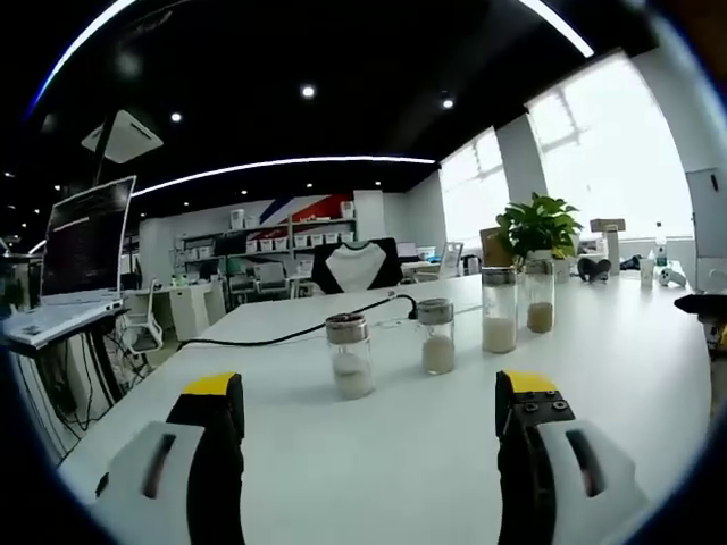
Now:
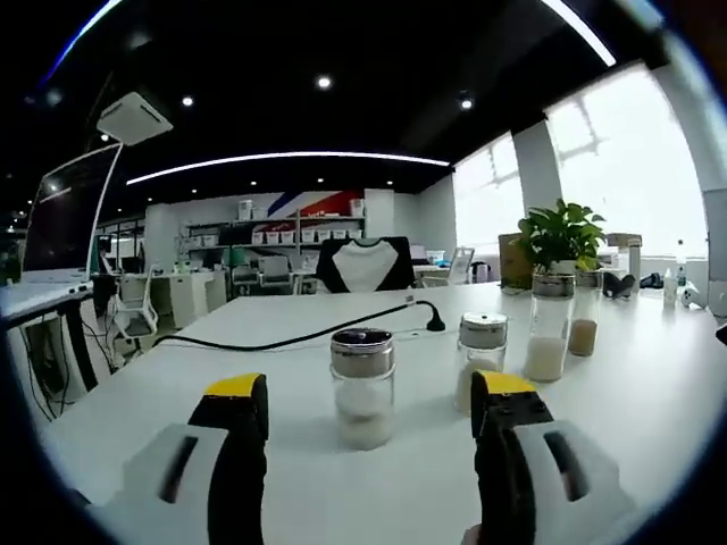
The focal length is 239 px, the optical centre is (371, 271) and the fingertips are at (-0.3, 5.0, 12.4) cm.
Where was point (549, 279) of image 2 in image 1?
[495, 271]
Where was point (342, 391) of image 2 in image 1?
[336, 360]
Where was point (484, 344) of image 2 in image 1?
[435, 321]
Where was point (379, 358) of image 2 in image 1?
[357, 330]
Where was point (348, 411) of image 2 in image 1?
[339, 371]
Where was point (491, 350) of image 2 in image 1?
[441, 325]
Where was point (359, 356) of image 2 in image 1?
[343, 329]
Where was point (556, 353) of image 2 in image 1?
[507, 329]
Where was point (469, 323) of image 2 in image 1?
[423, 305]
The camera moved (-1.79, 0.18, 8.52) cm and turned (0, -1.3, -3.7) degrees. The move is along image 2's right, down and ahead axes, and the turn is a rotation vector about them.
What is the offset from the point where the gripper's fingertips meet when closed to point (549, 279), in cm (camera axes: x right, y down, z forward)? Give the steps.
Match in image 1: (495, 271)
Lens distortion: too large to triangulate
Depth by eye ≈ 19.8 cm
Right of the camera ≈ 18.4 cm
Down from the camera ≈ 0.9 cm
From the fingertips = (right, down, depth) - fingertips = (18.4, 0.9, 19.8) - (-0.3, 5.0, 12.4) = (18.7, -4.1, 7.4) cm
If I closed now, would that point be between the fingertips? no
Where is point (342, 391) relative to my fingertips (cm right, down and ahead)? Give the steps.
Match in image 1: (336, 360)
Lens distortion: too large to triangulate
Depth by eye ≈ 14.5 cm
Right of the camera ≈ -2.0 cm
Down from the camera ≈ 8.0 cm
From the fingertips = (right, down, depth) - fingertips = (-2.0, 8.0, 14.5) - (-0.3, 5.0, 12.4) = (-1.7, 3.0, 2.1) cm
If I closed now, would that point be between the fingertips? no
